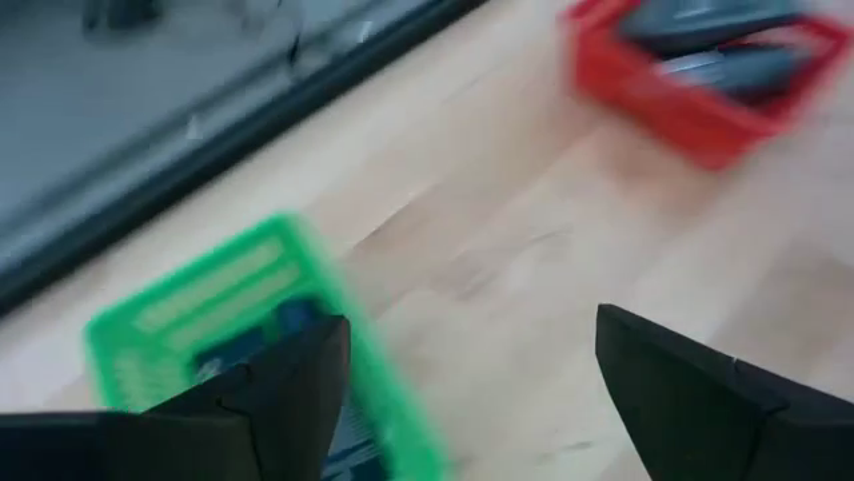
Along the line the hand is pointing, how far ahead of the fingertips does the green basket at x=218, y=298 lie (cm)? 11.4 cm
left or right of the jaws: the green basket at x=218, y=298 left
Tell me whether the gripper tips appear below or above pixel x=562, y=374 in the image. above
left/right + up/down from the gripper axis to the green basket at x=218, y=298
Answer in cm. left: 12.6 cm, down: 5.2 cm
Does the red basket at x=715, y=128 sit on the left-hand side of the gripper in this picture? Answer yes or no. no
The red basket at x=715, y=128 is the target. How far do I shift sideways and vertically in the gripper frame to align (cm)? right: 16.9 cm, up: 3.2 cm
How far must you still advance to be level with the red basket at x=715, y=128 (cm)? 18.3 cm
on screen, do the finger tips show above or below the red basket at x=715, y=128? below
